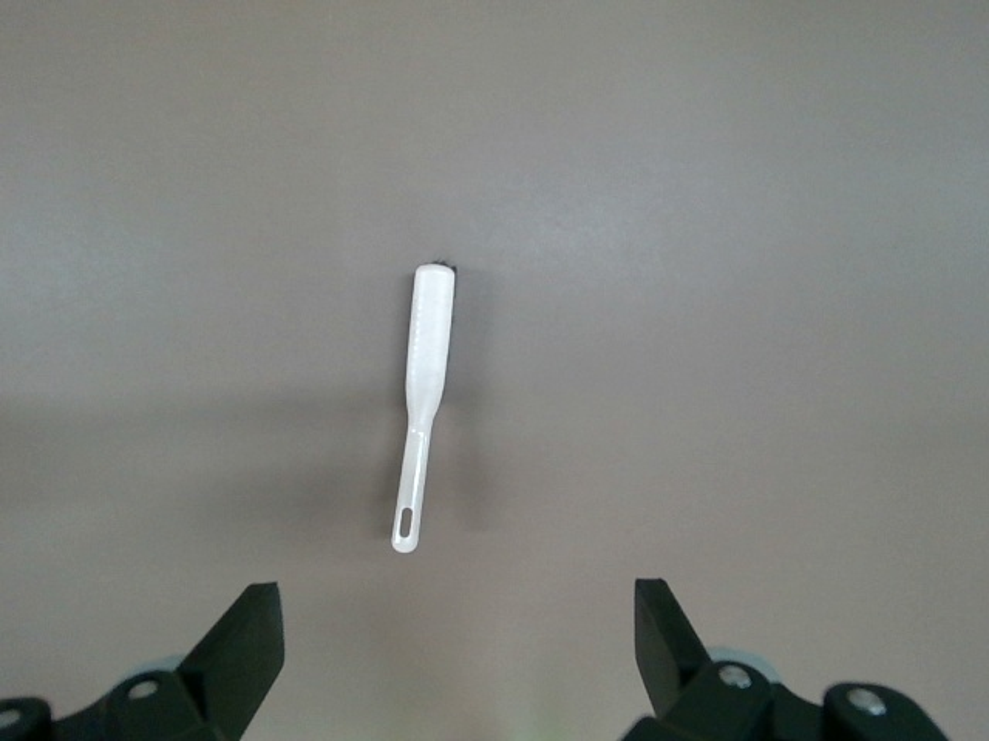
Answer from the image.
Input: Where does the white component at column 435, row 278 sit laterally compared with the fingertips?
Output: 2 in to the left, roughly.
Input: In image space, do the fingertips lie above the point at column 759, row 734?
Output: Yes.
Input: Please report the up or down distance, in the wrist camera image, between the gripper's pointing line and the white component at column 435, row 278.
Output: Looks like 4 in up.
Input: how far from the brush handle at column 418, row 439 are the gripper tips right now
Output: The brush handle at column 418, row 439 is 17 in away.
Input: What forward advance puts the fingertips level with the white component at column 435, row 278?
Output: Roughly 17 in.
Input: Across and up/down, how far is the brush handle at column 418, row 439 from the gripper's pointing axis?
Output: It's 3 in to the left and 2 in down in the gripper's frame.
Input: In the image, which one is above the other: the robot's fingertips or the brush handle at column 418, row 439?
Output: The brush handle at column 418, row 439 appears above the robot's fingertips in the image.
